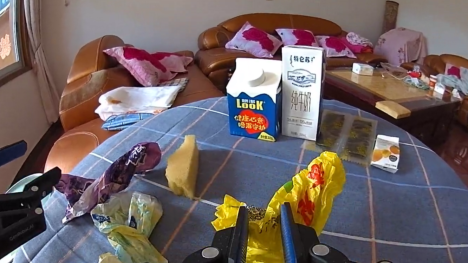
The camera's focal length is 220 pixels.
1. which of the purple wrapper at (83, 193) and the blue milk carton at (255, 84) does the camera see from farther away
the blue milk carton
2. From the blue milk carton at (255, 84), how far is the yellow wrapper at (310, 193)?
roughly 179 millimetres
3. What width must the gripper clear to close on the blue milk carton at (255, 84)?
roughly 73 millimetres
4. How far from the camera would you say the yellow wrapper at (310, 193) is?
roughly 132 millimetres
